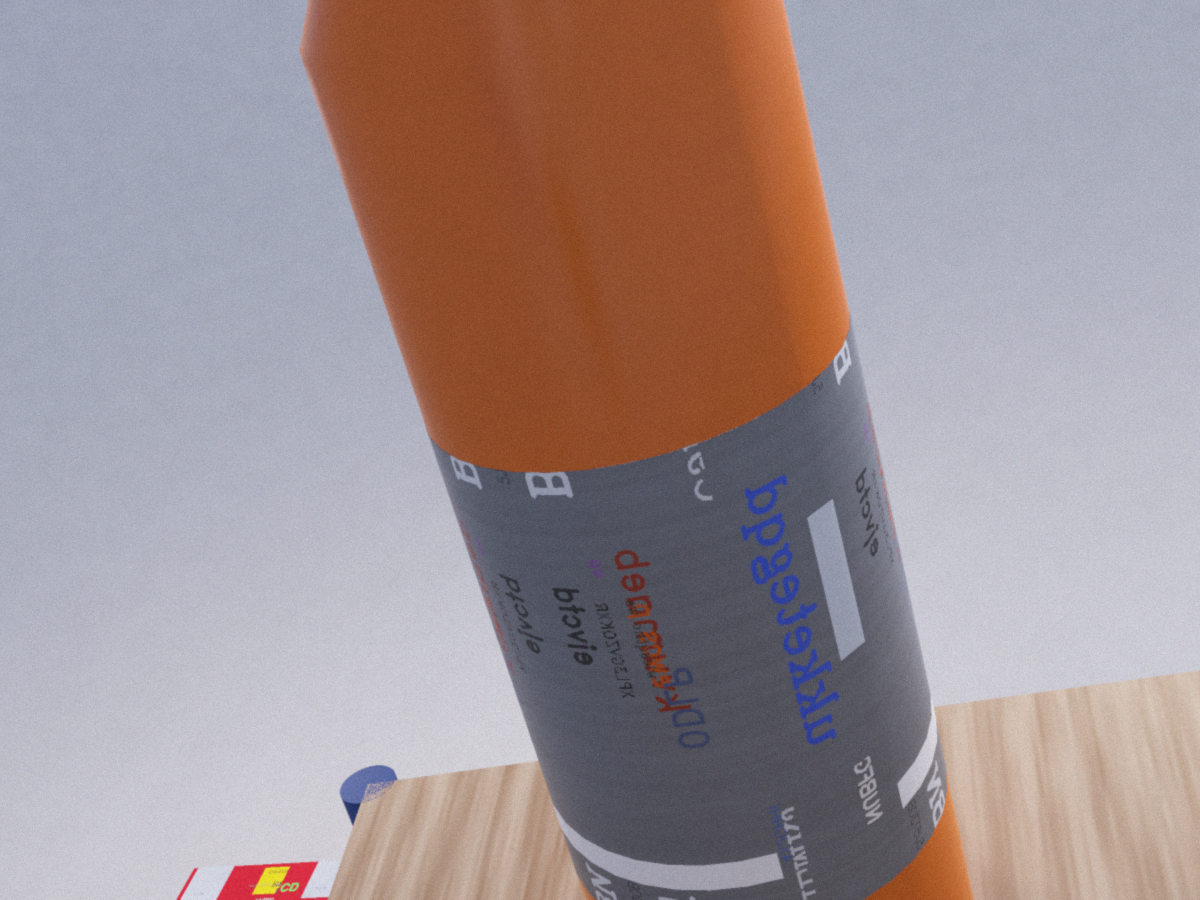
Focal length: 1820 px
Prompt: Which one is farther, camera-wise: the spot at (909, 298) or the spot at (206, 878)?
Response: the spot at (909, 298)

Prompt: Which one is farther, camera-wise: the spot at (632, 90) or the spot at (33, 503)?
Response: the spot at (33, 503)

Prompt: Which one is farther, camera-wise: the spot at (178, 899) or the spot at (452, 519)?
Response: the spot at (452, 519)

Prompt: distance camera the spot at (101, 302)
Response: approximately 2.1 m

